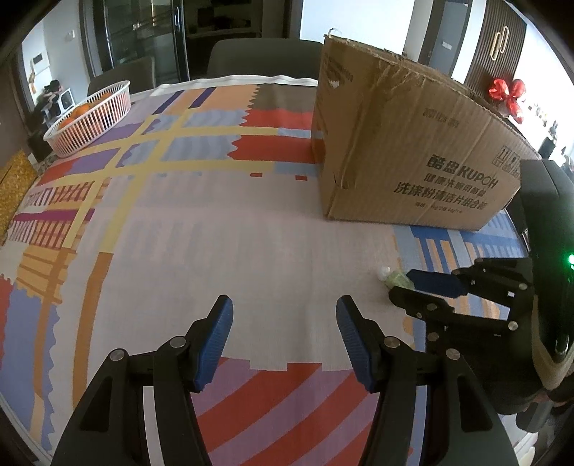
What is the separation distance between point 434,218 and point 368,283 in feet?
0.359

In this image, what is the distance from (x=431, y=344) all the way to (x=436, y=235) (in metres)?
0.160

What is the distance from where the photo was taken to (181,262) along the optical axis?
6.88 inches

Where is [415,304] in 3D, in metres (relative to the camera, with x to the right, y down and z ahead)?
(0.093, 0.043, 0.133)

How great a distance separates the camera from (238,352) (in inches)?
5.56

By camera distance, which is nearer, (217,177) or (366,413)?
(366,413)

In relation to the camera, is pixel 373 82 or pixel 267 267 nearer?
pixel 373 82

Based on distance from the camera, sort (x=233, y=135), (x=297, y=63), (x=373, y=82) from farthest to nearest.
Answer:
(x=297, y=63) → (x=233, y=135) → (x=373, y=82)

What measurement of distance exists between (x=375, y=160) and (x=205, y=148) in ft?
0.720

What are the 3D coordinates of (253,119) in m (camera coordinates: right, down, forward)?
(-0.050, -0.198, 0.308)

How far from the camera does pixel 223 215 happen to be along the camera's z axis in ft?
0.665

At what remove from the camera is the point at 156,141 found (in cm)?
27.3

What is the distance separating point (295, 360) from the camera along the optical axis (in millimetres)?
141

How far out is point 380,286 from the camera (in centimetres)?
17.4

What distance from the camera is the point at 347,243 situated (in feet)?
0.638

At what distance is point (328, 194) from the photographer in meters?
0.187

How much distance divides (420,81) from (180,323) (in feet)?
0.755

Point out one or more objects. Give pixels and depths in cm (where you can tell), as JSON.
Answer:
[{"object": "candy", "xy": [396, 277], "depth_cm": 16.9}, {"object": "white slatted basket", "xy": [93, 118]}, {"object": "patterned tablecloth", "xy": [215, 251], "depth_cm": 18.3}]
